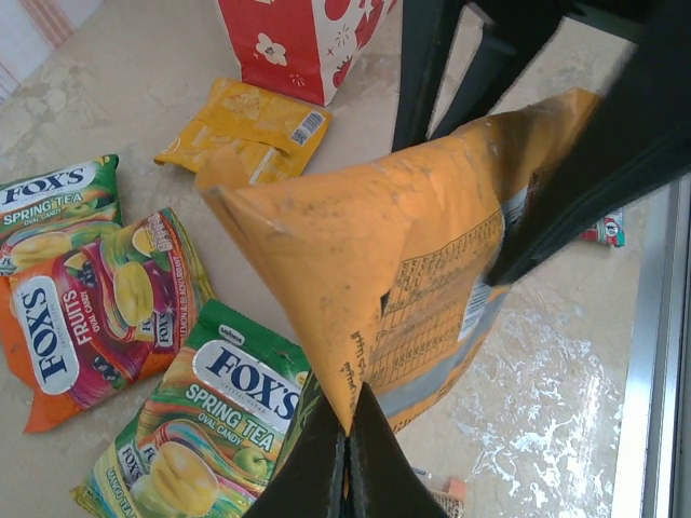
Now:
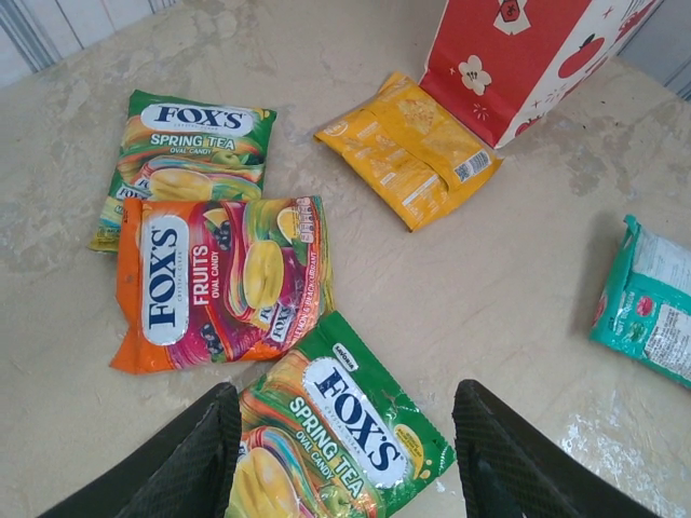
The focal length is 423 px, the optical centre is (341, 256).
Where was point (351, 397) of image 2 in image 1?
[246, 367]
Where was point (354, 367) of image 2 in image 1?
[242, 340]
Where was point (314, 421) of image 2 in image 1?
[212, 399]
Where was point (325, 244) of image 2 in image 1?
[188, 246]
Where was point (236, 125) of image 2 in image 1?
[79, 179]
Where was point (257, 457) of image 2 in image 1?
[167, 451]
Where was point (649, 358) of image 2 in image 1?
hidden
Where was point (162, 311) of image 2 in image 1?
[51, 362]
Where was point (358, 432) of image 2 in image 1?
[260, 394]
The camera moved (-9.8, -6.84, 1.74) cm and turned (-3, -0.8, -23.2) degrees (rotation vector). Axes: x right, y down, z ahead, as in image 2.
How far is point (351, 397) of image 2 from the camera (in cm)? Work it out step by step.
Match in image 1: (246, 367)
Lens distortion: small
Without the rotation = (246, 367) rotated by (3, 0.8, 23.2) degrees = (222, 299)
Disparity in x = 222 - 351 = -129 px
Pixels from centre = 222 - 341 = -119 px
Depth = (focal length * move right - pixels from centre * move ahead) / disparity = (423 * (-9.8) - (-119) * 1.74) / (-129) = (-4145.4 - (-207.06)) / (-129) = -3938.34 / (-129) = 30.5 cm
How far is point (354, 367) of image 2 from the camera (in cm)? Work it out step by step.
Match in image 1: (242, 340)
Lens distortion: small
Without the rotation = (242, 340) rotated by (3, 0.8, 23.2) degrees = (228, 274)
Disparity in x = 228 - 354 = -126 px
Pixels from centre = 228 - 341 = -113 px
Depth = (focal length * move right - pixels from centre * move ahead) / disparity = (423 * (-9.8) - (-113) * 1.74) / (-126) = (-4145.4 - (-196.62)) / (-126) = -3948.78 / (-126) = 31.3 cm
